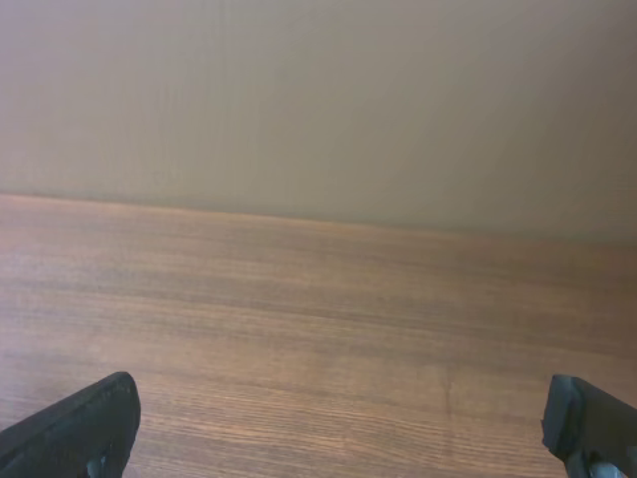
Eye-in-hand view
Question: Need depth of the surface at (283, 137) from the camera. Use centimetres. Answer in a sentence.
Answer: The distance between the lens and the surface at (283, 137) is 59.9 cm.

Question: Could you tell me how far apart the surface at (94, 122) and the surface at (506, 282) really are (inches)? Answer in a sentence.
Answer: The actual distance between the surface at (94, 122) and the surface at (506, 282) is close to 23.5 in.

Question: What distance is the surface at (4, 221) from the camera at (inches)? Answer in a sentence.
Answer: The camera sees the surface at (4, 221) at a depth of 24.0 in.

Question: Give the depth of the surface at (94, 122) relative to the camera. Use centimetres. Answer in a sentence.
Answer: From where the picture was taken, the surface at (94, 122) is about 63.4 cm away.

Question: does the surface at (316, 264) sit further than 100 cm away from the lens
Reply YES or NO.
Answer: NO

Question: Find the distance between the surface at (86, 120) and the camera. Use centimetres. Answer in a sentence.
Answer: In this image, the depth of the surface at (86, 120) is roughly 63.4 cm.

